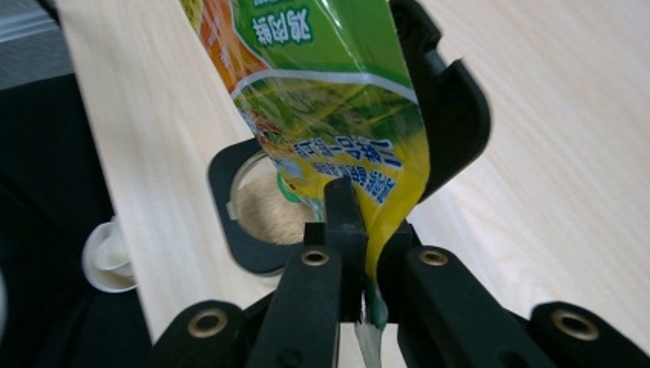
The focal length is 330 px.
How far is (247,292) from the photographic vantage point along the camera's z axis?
236 mm

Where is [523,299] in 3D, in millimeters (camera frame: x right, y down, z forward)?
(147, 86, 244)

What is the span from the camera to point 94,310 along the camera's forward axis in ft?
1.09

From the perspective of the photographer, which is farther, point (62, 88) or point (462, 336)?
point (62, 88)

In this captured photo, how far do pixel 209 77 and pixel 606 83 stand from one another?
383 mm

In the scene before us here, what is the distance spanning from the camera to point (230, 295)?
0.23 m

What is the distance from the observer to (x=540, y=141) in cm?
29.6

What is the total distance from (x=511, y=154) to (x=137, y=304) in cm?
40.1

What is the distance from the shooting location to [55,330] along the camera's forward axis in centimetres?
30.4

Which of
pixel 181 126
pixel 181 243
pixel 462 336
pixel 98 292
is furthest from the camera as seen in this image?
pixel 98 292

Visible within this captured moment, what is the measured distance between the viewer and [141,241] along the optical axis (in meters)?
0.25

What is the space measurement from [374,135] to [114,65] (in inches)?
12.58

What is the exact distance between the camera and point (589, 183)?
28.3 cm

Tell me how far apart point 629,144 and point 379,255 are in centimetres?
34.6

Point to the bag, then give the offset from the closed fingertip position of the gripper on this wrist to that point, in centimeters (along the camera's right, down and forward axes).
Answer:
(338,115), offset (-0.6, -2.3, -3.1)

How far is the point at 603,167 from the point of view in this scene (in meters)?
0.29

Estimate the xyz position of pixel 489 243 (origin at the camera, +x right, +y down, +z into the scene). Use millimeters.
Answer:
(129, 46, 258)

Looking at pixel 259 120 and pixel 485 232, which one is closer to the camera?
pixel 259 120

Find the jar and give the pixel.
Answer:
(261, 210)
